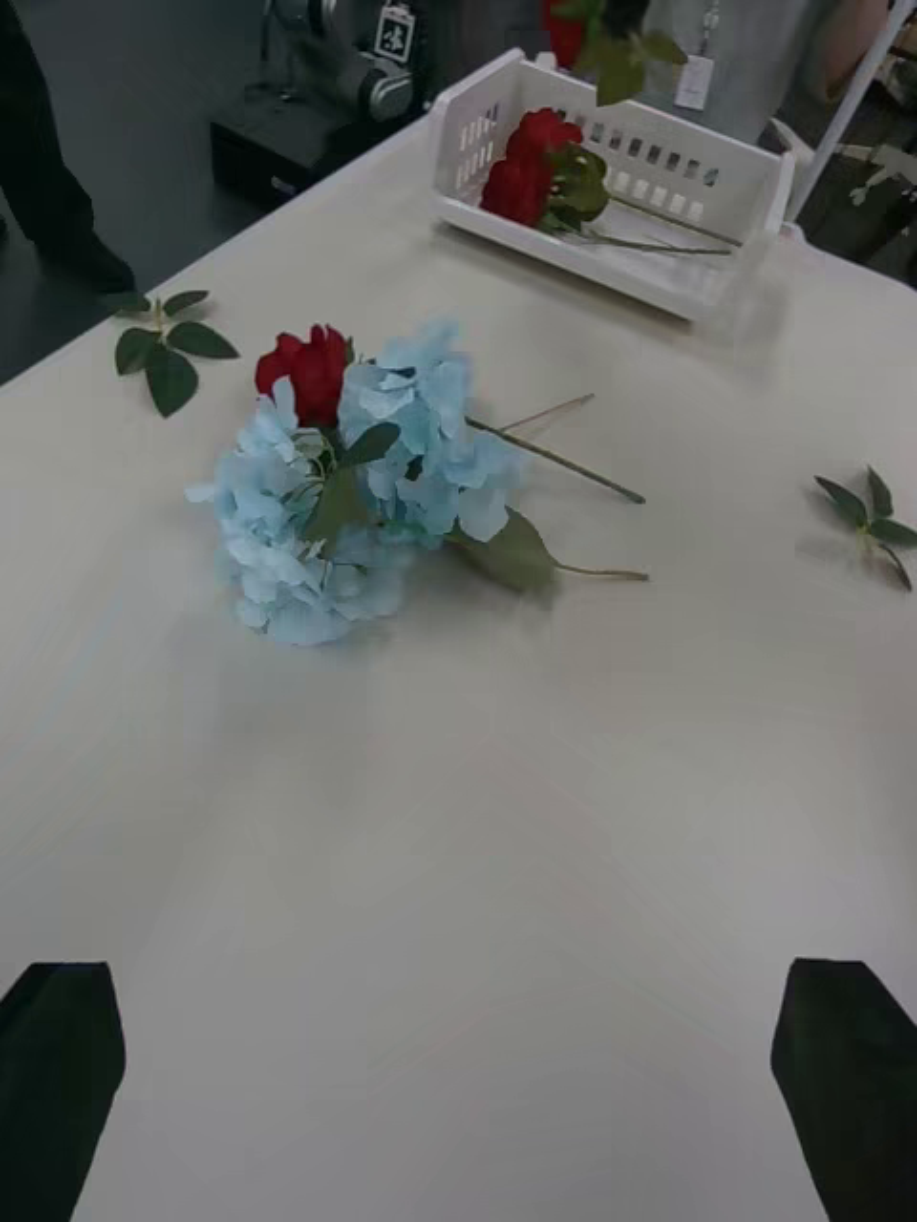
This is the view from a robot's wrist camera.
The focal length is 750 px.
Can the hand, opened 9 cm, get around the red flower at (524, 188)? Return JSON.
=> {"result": true}
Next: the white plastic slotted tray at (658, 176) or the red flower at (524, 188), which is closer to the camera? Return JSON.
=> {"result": "red flower"}
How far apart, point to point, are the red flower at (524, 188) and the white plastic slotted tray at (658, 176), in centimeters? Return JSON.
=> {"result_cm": 24.3}
